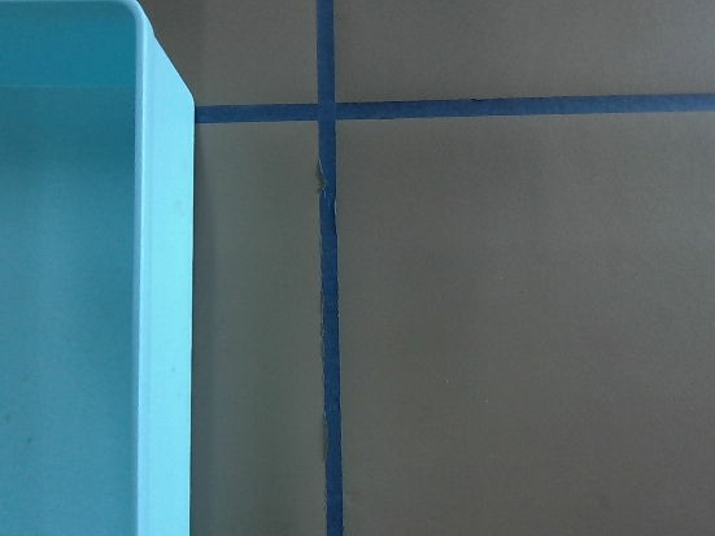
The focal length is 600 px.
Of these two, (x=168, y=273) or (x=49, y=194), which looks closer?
(x=168, y=273)

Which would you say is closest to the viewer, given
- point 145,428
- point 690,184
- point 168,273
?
point 145,428

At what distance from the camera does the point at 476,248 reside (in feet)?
1.17

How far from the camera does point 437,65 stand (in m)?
0.36

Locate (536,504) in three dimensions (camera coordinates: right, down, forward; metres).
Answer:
(0.106, 0.141, 0.353)

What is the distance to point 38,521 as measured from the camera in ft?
1.17

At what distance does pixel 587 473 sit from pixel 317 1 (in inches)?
12.69

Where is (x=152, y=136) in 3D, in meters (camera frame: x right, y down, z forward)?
(-0.092, -0.059, 0.270)

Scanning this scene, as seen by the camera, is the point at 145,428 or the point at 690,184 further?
the point at 690,184

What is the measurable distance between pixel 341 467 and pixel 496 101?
23.6cm

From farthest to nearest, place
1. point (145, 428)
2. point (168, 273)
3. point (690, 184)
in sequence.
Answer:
1. point (690, 184)
2. point (168, 273)
3. point (145, 428)

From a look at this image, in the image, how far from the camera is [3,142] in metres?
0.36

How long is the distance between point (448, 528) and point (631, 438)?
12.1cm

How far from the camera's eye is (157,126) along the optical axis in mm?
281

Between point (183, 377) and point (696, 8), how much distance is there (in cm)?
36.7

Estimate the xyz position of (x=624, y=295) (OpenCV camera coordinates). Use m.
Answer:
(0.158, 0.016, 0.353)

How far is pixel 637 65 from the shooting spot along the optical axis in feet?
1.16

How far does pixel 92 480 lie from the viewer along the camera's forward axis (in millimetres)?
356

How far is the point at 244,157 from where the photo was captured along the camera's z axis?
0.36 m

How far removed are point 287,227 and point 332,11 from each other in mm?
131

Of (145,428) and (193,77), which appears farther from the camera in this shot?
(193,77)

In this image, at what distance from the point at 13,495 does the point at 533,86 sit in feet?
1.29

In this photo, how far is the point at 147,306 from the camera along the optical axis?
0.27 meters
